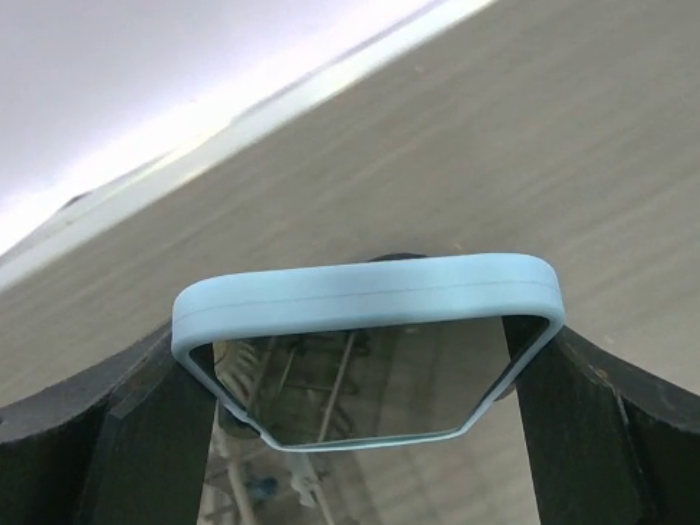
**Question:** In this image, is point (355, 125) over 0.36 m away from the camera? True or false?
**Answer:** True

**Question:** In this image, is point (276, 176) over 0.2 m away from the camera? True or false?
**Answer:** True

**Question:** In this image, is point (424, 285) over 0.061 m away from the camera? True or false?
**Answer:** True

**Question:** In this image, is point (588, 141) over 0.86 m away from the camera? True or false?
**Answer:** False

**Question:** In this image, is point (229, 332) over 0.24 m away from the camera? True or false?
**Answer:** False

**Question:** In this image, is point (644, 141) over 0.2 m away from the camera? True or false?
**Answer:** True

